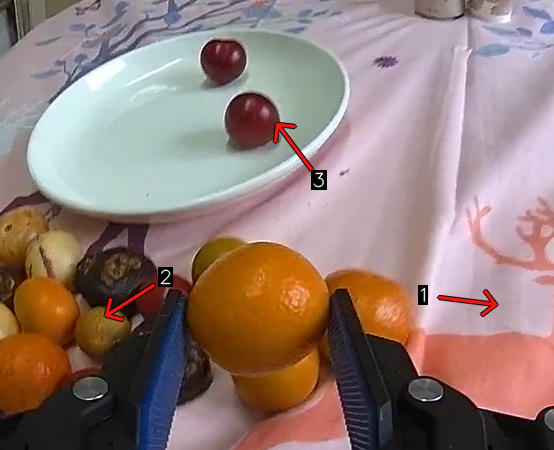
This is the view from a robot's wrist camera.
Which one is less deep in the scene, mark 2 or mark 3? mark 2
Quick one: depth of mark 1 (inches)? 8.3 inches
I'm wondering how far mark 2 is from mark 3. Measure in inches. 6.8 inches
